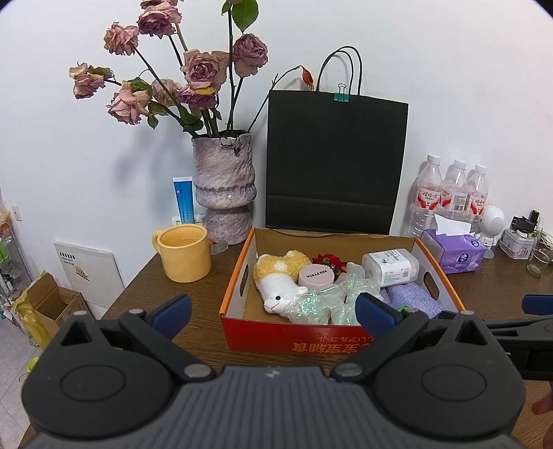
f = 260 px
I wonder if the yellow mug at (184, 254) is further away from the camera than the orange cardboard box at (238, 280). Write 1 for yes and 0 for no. 1
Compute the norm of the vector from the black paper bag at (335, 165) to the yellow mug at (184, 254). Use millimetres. 307 mm
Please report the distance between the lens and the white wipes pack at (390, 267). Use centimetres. 37.0 cm
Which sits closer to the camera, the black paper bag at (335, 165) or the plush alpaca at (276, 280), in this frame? the plush alpaca
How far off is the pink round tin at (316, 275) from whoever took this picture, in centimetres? 39.0 cm
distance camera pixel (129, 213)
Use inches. 28.1 in
